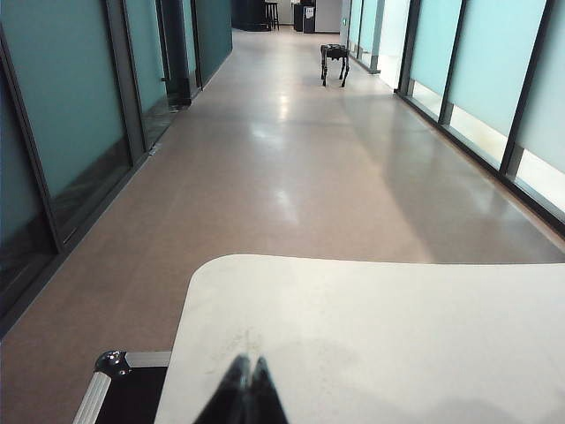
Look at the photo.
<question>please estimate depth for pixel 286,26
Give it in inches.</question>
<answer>Maybe 218.0 in.</answer>
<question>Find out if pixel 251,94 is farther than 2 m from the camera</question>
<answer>Yes.</answer>
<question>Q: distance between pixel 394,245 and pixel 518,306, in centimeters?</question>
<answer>Roughly 128.1 cm in a straight line.</answer>
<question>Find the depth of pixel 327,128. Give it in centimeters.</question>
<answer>Approximately 287.2 cm.</answer>
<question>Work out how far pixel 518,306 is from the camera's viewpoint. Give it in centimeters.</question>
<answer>Somewhere near 37.7 cm.</answer>
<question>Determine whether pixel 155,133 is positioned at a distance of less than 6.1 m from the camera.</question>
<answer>Yes.</answer>
